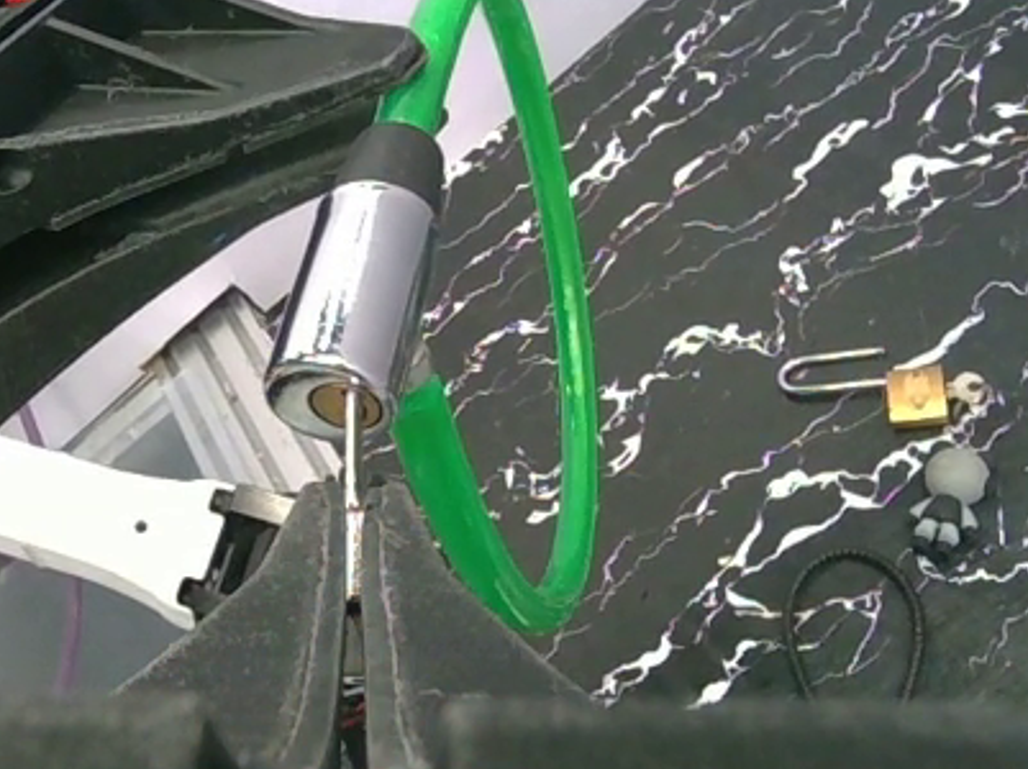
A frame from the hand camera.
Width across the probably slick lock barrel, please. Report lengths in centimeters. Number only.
2.0

